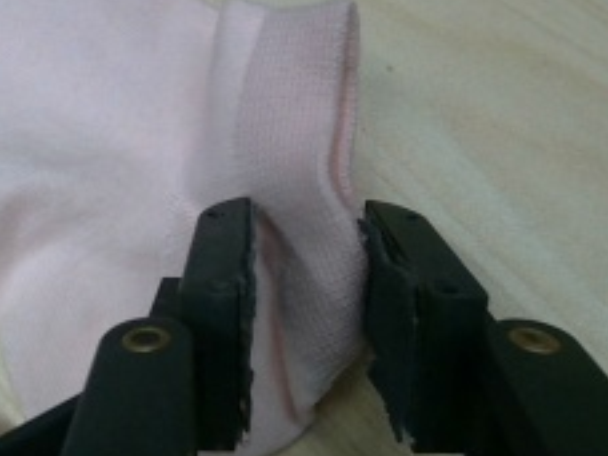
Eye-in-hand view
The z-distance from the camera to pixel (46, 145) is 11.9 cm.
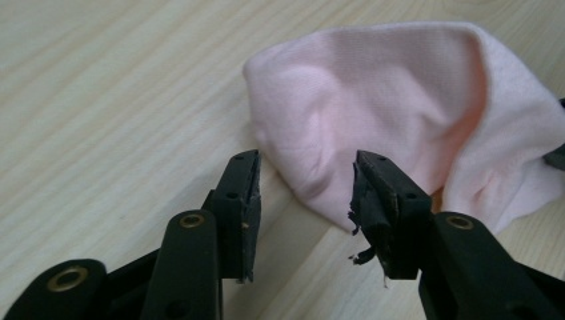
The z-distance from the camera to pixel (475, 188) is 11.5 cm.
